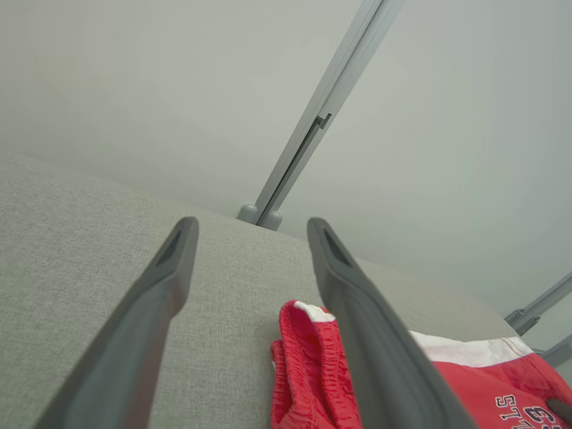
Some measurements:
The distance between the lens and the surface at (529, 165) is 764 mm.
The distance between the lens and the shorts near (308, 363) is 219 mm.
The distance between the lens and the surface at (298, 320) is 242 mm.
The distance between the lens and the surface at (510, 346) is 346 mm.
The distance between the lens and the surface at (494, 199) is 810 mm.
